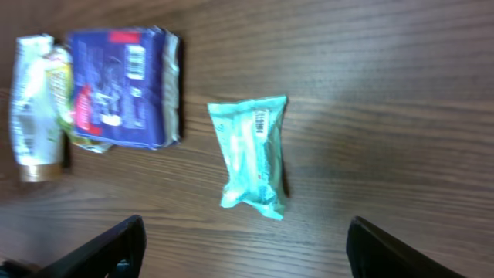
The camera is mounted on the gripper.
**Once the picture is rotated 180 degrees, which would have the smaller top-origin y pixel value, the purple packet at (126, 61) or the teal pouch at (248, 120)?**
the teal pouch

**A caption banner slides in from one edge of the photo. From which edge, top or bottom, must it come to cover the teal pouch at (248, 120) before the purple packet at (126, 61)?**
bottom

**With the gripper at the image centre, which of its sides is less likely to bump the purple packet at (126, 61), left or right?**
right

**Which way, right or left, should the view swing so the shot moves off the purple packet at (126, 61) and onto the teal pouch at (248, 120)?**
right

